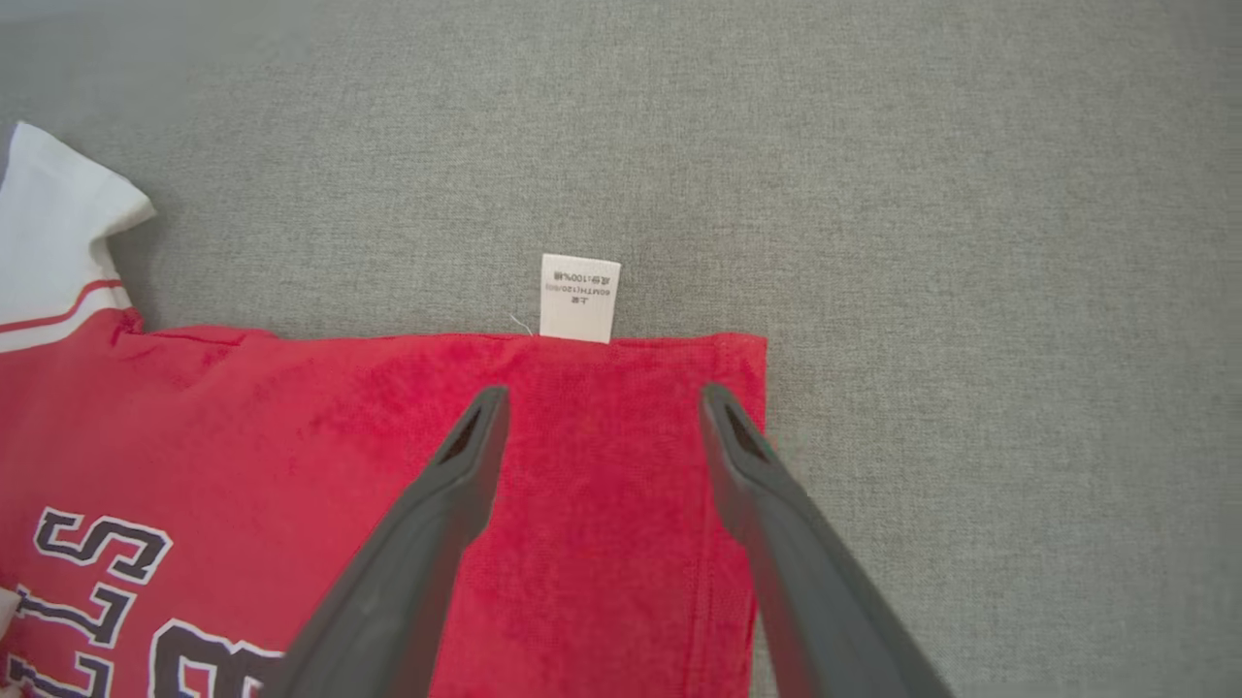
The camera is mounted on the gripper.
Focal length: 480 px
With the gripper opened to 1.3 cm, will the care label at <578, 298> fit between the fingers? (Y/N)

N

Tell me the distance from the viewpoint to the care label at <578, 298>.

16.0 cm from the camera.

